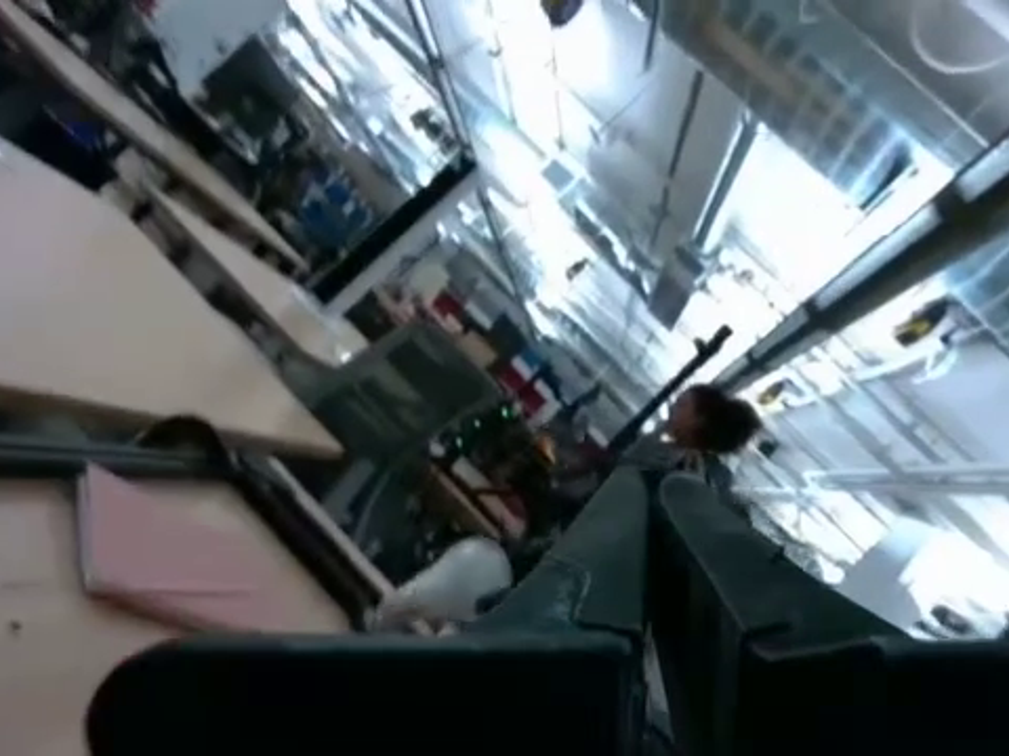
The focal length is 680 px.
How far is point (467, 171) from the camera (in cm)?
310.0
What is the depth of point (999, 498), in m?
4.082
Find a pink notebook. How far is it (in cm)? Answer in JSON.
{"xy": [171, 568], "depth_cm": 50.5}
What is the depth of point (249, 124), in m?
4.193
